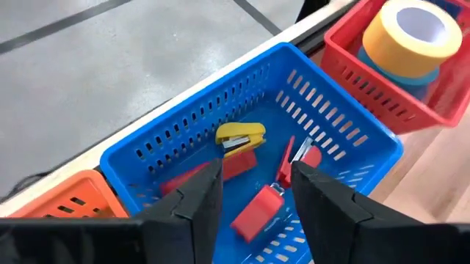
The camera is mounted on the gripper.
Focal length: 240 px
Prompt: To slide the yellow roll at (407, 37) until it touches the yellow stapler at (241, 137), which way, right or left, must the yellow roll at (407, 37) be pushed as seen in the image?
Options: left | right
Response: left

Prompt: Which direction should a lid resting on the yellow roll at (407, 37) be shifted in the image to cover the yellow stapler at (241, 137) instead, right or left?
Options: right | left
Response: left

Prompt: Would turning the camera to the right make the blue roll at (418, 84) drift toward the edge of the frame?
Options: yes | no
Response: no

